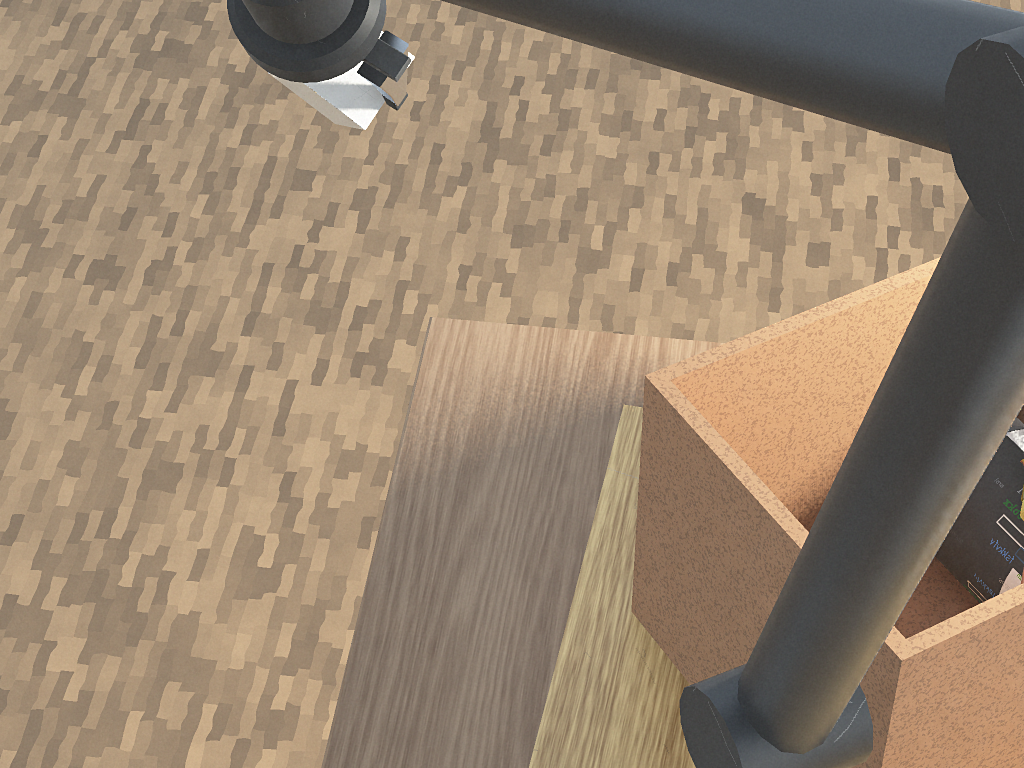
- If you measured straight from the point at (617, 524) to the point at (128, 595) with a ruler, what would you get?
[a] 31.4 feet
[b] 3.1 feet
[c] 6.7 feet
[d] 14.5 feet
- b
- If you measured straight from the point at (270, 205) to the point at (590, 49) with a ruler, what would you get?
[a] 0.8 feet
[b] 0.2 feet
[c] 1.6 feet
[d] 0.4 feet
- c
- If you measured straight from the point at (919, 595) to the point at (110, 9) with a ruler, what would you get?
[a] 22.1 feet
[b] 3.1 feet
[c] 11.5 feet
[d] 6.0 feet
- d
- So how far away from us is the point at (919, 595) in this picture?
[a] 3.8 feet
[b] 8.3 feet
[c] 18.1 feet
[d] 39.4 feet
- a
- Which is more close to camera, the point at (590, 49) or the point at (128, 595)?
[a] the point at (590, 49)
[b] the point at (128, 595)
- b
